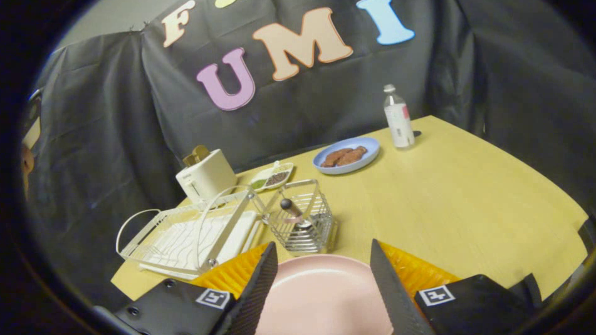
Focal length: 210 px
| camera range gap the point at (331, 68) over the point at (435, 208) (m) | 0.463 |
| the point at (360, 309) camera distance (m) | 0.183 |
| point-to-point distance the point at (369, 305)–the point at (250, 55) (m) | 1.041 |
